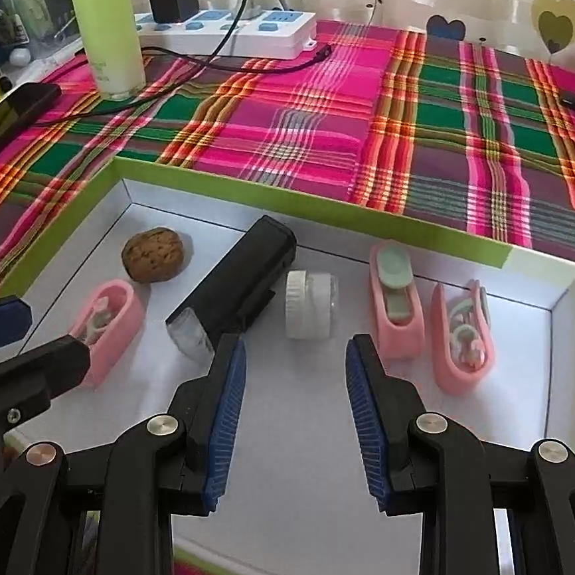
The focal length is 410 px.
Splitting the image down the middle, would the right piece hold more or less of the green bottle at (106, 22) than the left piece?
Less.

Would moving the black flashlight at (239, 294) rightward in the camera view bring it horizontally closer to the green bottle at (106, 22)?
No.

Moving sideways, through which edge could the green-rimmed tray at (571, 384) leave the frame only after the longer trip: right or left?
Left.

Calling sorted(objects, key=lambda o: o.y) on pixel coordinates with y pointing down, which is last, the walnut at (154, 254) or the green bottle at (106, 22)?
The walnut.

A person stands in front of the camera, facing it. Which of their hands, left or right, is farther from the walnut at (154, 254)?
Left.

With equal real widths, which would appear narrower in the image: the green bottle at (106, 22) or the walnut at (154, 254)?
The green bottle.

